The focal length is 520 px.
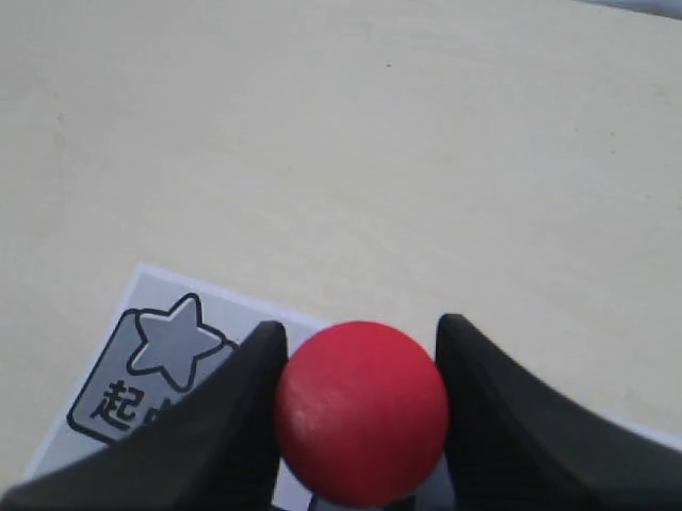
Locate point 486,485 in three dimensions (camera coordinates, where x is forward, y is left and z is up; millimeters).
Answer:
(84, -23, -40)

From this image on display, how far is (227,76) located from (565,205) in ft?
0.56

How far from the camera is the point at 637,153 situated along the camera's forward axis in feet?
0.74

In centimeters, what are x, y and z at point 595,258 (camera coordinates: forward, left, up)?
(20.7, -10.0, -0.9)

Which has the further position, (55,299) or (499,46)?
(499,46)

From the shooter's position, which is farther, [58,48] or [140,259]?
[58,48]

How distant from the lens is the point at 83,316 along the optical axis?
218 millimetres

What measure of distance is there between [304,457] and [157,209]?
0.550 ft

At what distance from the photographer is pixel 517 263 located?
0.685ft

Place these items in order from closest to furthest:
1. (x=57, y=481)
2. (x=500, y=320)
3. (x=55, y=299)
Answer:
1. (x=57, y=481)
2. (x=500, y=320)
3. (x=55, y=299)

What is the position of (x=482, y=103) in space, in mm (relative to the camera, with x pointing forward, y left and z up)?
(245, -66, 61)

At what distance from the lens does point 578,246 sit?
20.9 centimetres

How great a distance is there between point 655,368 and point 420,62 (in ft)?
0.55

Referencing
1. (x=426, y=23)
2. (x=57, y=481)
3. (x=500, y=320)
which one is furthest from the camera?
(x=426, y=23)

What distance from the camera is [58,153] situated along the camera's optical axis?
0.841 ft

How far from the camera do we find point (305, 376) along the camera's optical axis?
4.04 inches

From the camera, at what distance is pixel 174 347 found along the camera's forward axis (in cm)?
20.8

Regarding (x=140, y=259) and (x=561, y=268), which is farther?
(x=140, y=259)

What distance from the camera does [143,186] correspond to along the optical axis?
0.24m

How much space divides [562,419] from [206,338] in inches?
6.29

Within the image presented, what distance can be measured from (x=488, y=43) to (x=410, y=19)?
4.2 centimetres

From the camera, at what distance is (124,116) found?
26.3 centimetres

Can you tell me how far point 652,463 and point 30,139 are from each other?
28.6cm
